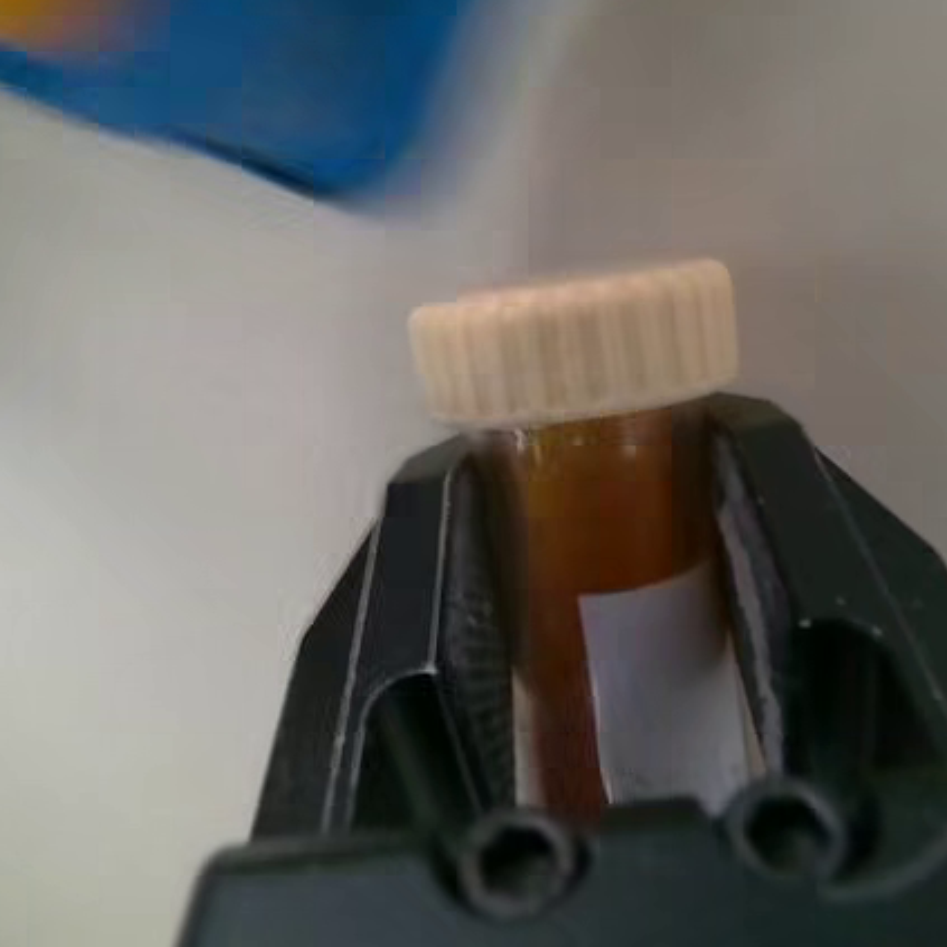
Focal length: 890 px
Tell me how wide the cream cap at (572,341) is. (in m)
0.014 meters
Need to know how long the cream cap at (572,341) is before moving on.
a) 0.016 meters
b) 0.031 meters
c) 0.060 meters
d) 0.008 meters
b
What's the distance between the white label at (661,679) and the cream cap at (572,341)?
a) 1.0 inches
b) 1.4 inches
b
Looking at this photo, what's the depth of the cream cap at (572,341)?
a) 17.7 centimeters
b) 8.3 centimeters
b
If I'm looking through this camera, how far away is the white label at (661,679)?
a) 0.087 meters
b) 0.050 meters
a
